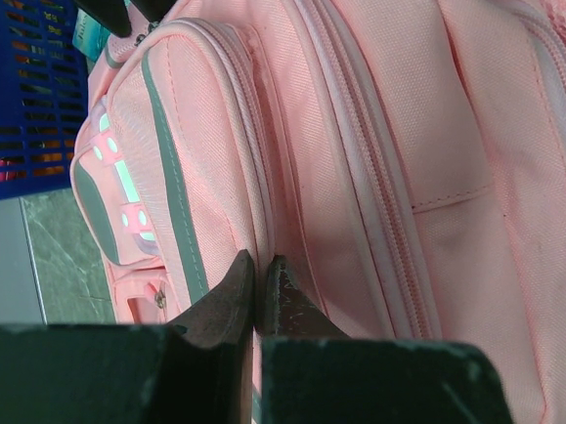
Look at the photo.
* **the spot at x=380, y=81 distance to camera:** 0.141 m
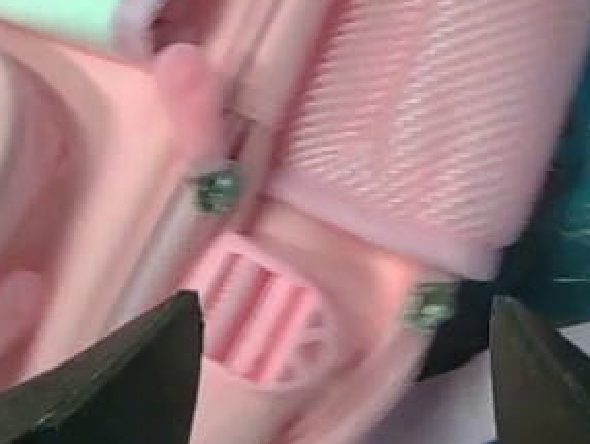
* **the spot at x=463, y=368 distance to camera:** 0.243 m
